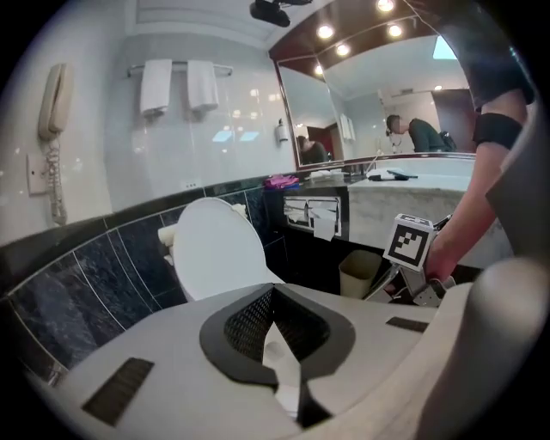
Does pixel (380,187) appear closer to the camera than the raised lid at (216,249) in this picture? yes
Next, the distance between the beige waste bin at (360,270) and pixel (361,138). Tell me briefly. roughly 38.0 inches
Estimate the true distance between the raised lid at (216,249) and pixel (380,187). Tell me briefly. Estimated: 23.7 inches.
